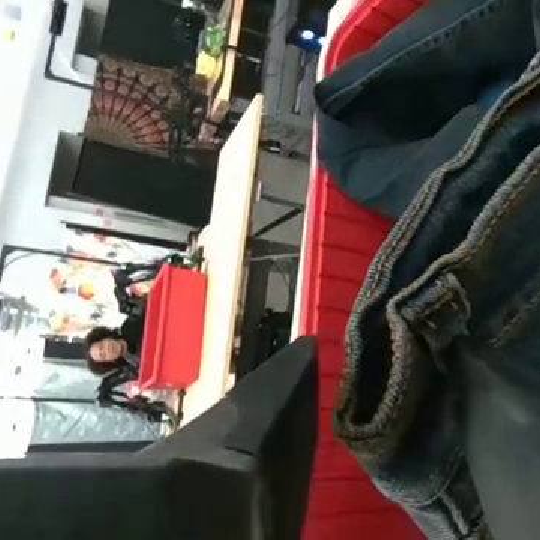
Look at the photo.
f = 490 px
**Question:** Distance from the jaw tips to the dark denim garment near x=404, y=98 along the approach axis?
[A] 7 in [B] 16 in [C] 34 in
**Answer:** B

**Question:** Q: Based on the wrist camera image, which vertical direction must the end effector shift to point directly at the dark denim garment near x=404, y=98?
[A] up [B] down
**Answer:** A

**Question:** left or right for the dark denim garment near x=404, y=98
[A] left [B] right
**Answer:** B

